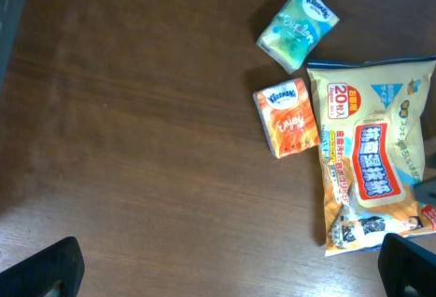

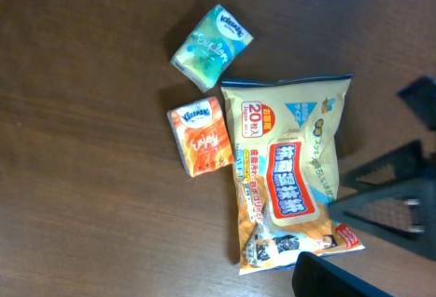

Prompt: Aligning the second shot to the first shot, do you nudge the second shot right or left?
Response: right

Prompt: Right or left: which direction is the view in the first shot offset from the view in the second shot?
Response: left

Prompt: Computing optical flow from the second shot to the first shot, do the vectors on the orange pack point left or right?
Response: right

